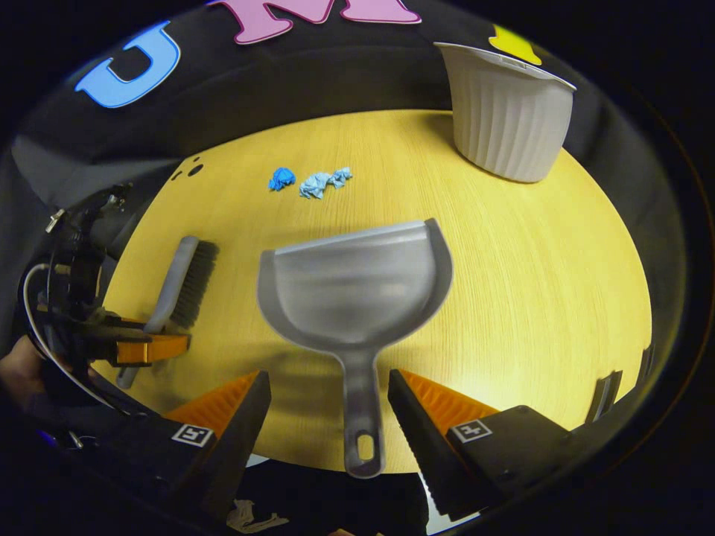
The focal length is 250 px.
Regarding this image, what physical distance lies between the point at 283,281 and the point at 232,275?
0.272ft

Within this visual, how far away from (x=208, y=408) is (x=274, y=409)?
137mm

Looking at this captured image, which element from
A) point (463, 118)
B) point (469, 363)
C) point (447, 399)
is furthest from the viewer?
point (463, 118)

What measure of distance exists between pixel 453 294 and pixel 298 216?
224 millimetres

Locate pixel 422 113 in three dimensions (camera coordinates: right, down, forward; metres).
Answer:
(0.172, -0.414, 0.439)

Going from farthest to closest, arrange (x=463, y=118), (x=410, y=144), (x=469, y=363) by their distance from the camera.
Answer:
(x=410, y=144) > (x=463, y=118) > (x=469, y=363)

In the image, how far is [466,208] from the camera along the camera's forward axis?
28.0cm

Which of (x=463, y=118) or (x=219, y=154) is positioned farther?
(x=219, y=154)

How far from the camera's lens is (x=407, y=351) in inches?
8.14

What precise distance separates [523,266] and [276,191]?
36.9 centimetres

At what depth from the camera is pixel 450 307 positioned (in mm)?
222

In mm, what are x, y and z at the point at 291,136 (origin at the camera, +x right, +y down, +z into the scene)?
(-136, -339, 446)

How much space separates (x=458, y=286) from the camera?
232 millimetres

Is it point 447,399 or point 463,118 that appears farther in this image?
point 463,118

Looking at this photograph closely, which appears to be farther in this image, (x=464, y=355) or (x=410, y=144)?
(x=410, y=144)

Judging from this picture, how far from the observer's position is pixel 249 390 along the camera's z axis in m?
0.106

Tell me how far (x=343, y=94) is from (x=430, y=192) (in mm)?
369

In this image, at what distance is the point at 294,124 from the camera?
1.588ft

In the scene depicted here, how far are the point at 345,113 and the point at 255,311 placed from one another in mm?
547

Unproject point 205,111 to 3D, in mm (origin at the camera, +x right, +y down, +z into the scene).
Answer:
(-344, -444, 365)

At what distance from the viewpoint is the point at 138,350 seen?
0.146 m

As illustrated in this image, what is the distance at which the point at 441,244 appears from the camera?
0.237m

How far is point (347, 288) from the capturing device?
0.240 meters
